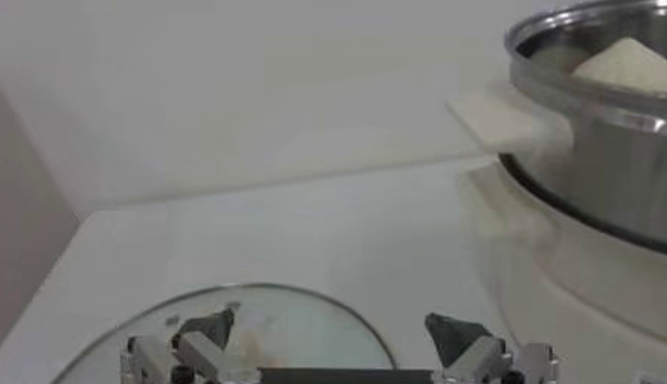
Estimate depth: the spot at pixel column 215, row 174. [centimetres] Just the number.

65.5

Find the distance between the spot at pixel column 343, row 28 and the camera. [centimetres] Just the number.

58.2

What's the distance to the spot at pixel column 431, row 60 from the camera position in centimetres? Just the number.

60.6

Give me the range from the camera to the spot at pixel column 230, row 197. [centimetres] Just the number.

63.0

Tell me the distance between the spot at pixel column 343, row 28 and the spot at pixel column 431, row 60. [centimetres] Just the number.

11.3

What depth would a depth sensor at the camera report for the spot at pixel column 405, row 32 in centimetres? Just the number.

58.9

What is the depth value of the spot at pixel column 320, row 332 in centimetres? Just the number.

41.1

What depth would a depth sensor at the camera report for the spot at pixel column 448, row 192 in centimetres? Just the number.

58.8

